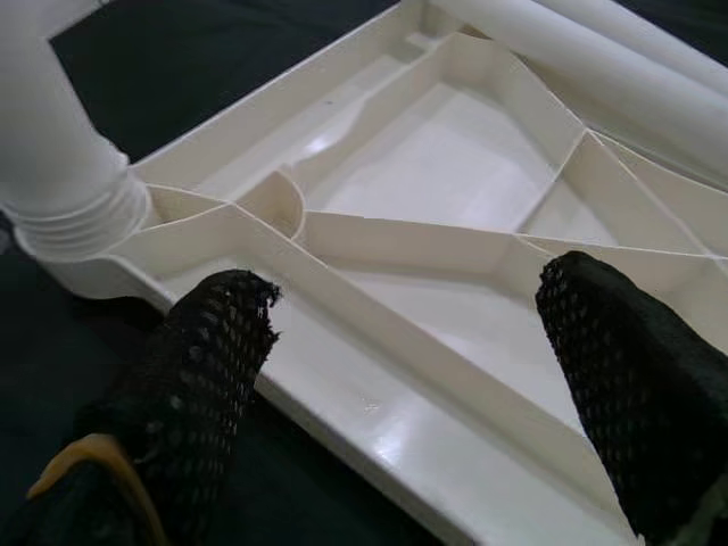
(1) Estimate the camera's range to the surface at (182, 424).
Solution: The picture puts the surface at (182, 424) at a depth of 59 mm.
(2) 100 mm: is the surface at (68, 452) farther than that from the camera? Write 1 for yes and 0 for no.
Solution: 0
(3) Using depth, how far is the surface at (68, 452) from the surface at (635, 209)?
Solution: The 3D distance between the surface at (68, 452) and the surface at (635, 209) comes to 261 mm.
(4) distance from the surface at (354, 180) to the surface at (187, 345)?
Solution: Measured in 3D, the distance from the surface at (354, 180) to the surface at (187, 345) is 190 mm.
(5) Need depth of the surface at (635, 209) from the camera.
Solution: The depth of the surface at (635, 209) is 237 mm.
